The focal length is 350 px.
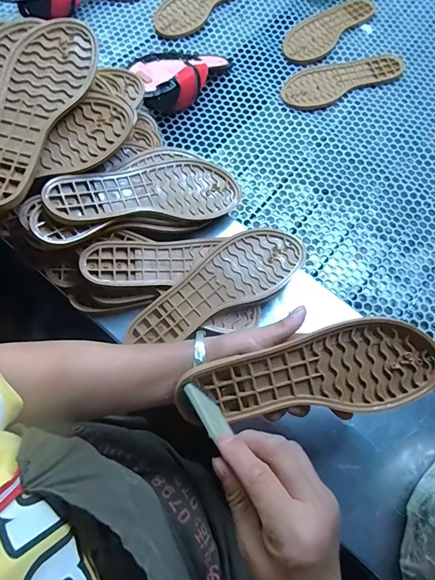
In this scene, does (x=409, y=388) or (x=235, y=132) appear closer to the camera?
(x=409, y=388)

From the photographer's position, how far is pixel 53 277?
43.8 cm

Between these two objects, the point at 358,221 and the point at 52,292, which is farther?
the point at 52,292

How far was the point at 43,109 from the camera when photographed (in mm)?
401

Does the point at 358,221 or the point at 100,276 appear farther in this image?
the point at 358,221

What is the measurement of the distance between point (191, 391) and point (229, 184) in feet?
1.01

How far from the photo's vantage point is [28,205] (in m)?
0.41

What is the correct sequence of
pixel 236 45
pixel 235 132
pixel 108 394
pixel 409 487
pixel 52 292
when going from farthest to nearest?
pixel 52 292 → pixel 236 45 → pixel 235 132 → pixel 409 487 → pixel 108 394

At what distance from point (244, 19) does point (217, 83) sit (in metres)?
0.18

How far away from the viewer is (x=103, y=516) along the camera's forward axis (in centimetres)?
20.1

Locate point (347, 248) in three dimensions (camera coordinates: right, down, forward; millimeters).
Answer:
(198, -63, 532)

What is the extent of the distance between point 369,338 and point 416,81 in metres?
0.58

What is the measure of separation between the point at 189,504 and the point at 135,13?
2.726ft

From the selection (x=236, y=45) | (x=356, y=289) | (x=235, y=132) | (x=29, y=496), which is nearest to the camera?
(x=29, y=496)

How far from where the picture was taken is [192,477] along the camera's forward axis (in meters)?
0.43

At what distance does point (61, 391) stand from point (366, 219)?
1.582 ft

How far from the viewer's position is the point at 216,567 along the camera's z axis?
0.38m

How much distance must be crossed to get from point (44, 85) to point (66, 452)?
399 millimetres

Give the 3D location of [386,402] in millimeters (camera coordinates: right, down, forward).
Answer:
(162, 108, 337)

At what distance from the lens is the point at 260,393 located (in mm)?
327

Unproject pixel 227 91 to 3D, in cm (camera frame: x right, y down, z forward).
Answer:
(1.8, -35.6, 63.0)

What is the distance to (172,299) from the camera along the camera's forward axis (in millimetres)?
431

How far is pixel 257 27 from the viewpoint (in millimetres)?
695
